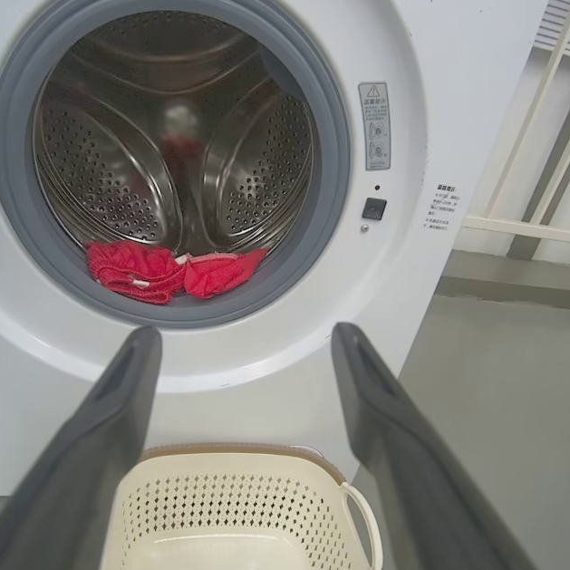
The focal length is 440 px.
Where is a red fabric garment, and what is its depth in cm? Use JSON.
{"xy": [138, 269], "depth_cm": 52.0}
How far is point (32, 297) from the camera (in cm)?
45.2
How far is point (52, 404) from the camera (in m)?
0.494
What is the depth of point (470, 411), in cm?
88.5
